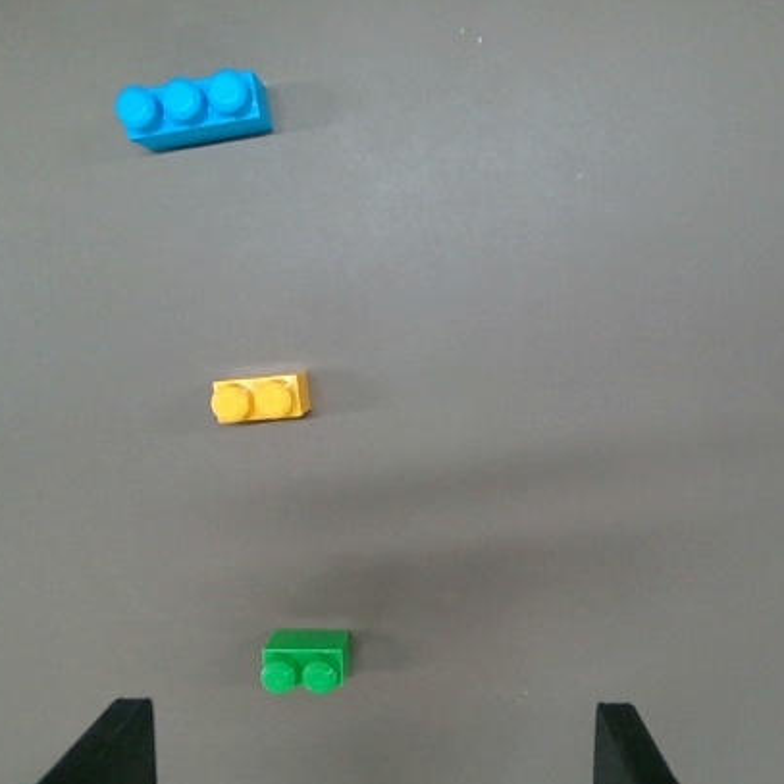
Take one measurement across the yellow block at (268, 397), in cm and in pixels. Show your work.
Actual span ≈ 7.0 cm
Opposite edges: (210, 403), (308, 394)
Span in the image = √((308 - 210)² + (403 - 394)²) = 98 px
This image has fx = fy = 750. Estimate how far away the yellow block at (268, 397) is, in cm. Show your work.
Depth = focal length × actual span / span in the image = 750 × 7.0 / 98 = 53.6 cm
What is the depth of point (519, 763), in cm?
63.1
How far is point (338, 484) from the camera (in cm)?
59.1
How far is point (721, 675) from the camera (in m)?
0.61
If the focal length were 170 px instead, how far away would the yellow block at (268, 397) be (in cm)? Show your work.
Depth = focal length × actual span / span in the image = 170 × 7.0 / 98 = 12.1 cm
